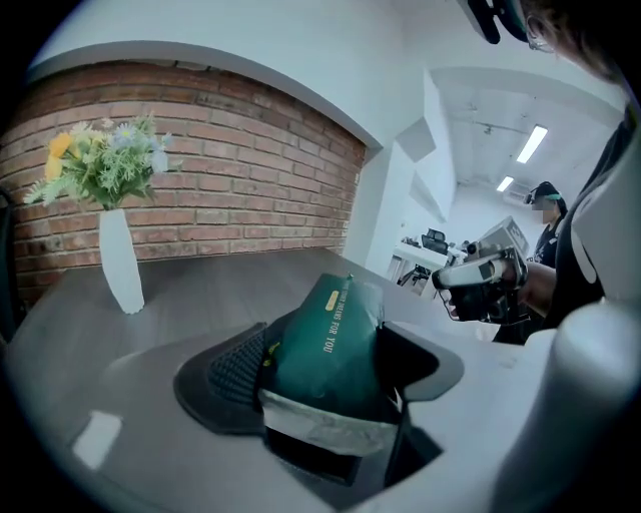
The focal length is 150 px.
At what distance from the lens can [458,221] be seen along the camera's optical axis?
3.517 m

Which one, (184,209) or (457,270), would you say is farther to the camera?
(184,209)

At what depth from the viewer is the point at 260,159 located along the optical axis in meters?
0.492

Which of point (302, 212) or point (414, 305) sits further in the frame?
point (302, 212)

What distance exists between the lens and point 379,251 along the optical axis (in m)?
0.976

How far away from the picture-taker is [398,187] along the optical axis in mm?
862

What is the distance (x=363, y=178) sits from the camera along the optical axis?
0.859 meters

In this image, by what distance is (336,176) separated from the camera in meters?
0.761

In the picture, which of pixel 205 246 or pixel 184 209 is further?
pixel 205 246

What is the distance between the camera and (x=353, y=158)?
0.791 meters

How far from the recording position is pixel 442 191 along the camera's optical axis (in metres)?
2.090

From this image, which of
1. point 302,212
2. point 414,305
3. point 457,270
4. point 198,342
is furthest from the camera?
point 302,212

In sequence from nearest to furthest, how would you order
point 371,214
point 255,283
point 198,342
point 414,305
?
point 198,342 → point 255,283 → point 414,305 → point 371,214

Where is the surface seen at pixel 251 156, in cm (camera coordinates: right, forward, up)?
(-25.6, 46.6, 35.7)

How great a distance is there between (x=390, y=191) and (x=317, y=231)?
494 millimetres

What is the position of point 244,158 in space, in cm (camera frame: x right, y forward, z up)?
(-27.5, 45.2, 34.2)

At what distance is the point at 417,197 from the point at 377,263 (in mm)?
1366

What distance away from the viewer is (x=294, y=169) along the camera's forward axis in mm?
599

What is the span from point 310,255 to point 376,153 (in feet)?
2.343

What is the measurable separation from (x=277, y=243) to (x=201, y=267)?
336mm

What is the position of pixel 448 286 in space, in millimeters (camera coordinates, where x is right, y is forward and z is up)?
(156, 152, -39)

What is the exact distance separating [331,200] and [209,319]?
74.7 centimetres

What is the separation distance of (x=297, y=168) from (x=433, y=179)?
185.6 centimetres
